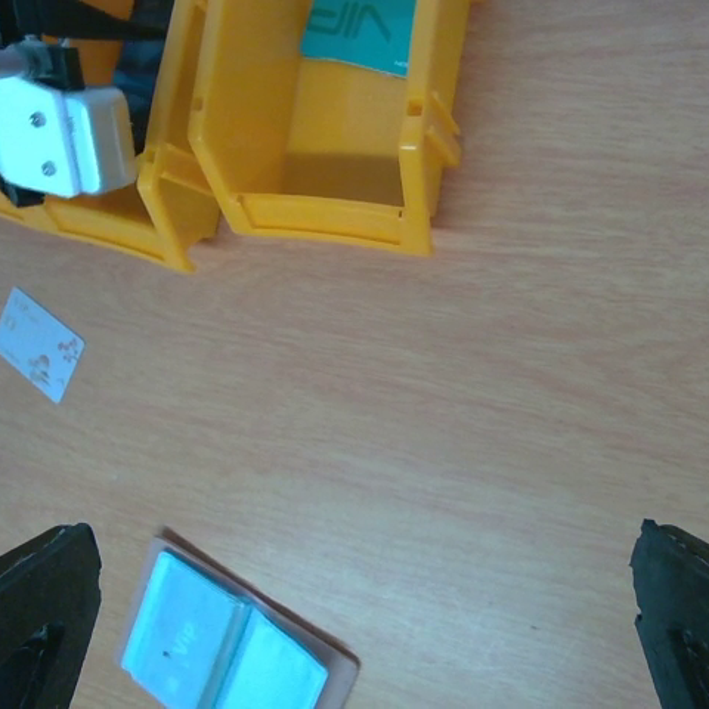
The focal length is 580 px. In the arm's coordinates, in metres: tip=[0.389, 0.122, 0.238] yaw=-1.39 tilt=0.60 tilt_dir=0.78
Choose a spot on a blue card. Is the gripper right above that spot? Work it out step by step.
Blue card: pixel (42, 347)
Where the gripper would land: (521, 429)
Error right in the image: about -0.346 m
Error up in the image: about 0.047 m
Image right, in the arm's axes = (cos(yaw), sin(yaw)) = (cos(-1.39), sin(-1.39)) = (0.180, -0.984)
Image up, in the arm's axes = (-sin(yaw), cos(yaw)) = (0.984, 0.180)
Move = error right * image right + error up * image up = -0.346 * (0.180, -0.984) + 0.047 * (0.984, 0.180) = (-0.016, 0.349) m
Target = tip + move = (0.389, 0.122) + (-0.016, 0.349) = (0.373, 0.471) m
Length of the move = sqrt((-0.016)^2 + 0.349^2) = 0.349 m
Lined up (within 0.02 m)? 0.349 >= 0.02, so no
